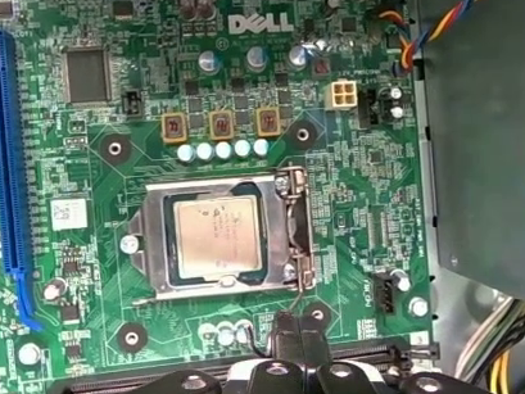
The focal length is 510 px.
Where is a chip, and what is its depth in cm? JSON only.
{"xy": [86, 69], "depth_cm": 19.8}
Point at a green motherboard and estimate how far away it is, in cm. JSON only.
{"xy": [168, 89], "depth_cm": 20.3}
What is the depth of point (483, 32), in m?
0.177
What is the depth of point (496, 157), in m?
0.176
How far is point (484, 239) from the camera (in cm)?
18.8
